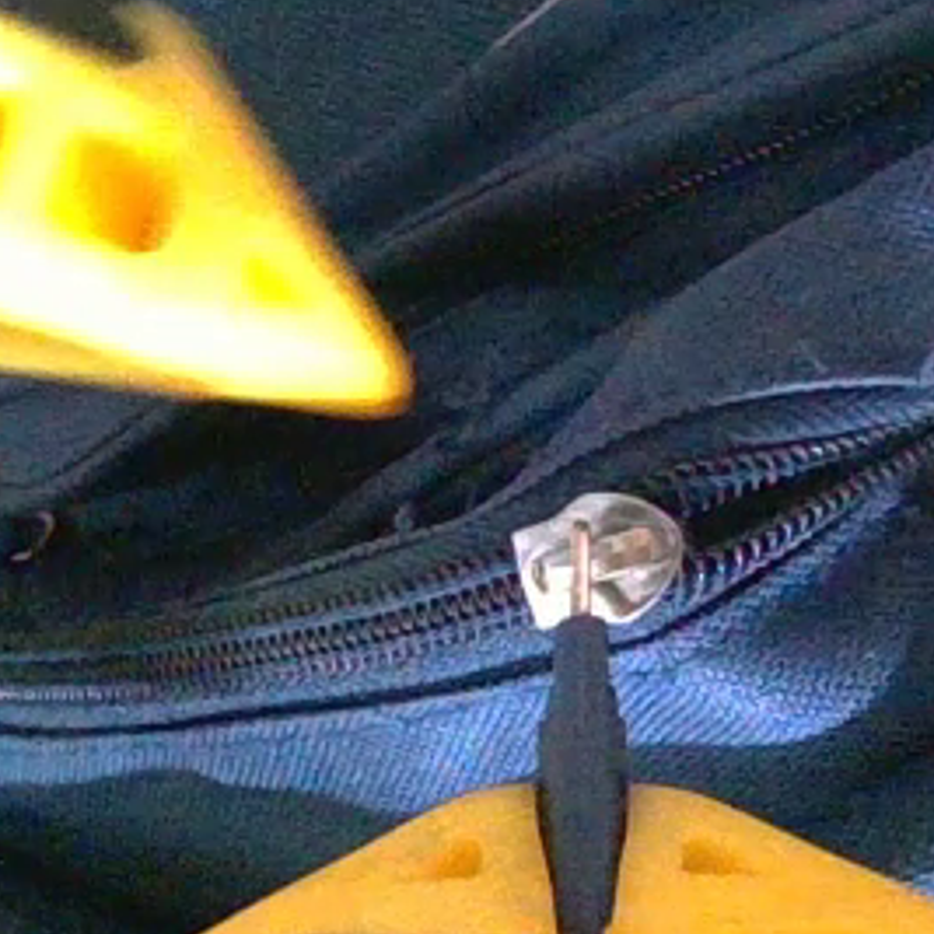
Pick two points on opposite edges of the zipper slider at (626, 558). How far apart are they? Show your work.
Physical size ≈ 1.3 cm
Endpoints: (520, 564), (684, 555)
Size in pixels = √((684 − 520)² + (564 − 555)²) = 164 px
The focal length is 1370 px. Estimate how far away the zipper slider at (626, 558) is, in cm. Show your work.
Distance = focal length × physical size / size in pixels = 1370 × 1.3 / 164 = 10.9 cm
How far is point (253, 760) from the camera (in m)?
0.14
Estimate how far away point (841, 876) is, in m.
0.08
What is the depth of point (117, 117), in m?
0.11
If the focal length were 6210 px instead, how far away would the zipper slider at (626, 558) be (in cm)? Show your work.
Distance = focal length × physical size / size in pixels = 6210 × 1.3 / 164 = 49.2 cm
